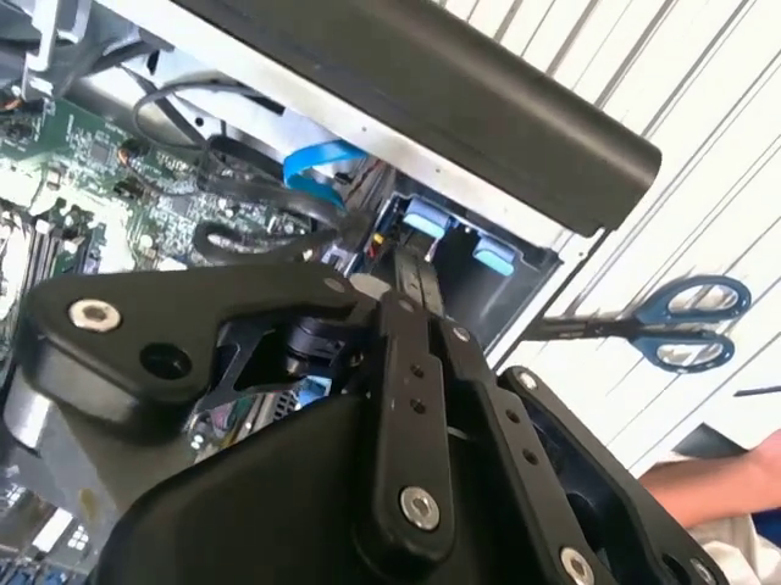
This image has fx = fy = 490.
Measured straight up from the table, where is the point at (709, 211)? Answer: Approximately 0.000 m.
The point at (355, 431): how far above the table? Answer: Approximately 0.270 m.
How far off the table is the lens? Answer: Approximately 0.331 m.
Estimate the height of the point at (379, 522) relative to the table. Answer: Approximately 0.292 m.
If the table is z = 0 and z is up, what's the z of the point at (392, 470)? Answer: Approximately 0.283 m.
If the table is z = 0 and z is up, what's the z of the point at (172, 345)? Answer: Approximately 0.272 m.
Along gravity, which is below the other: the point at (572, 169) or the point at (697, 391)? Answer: The point at (697, 391).
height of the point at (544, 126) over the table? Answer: Approximately 0.166 m.
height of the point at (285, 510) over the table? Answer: Approximately 0.290 m.
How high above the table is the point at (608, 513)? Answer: Approximately 0.268 m.
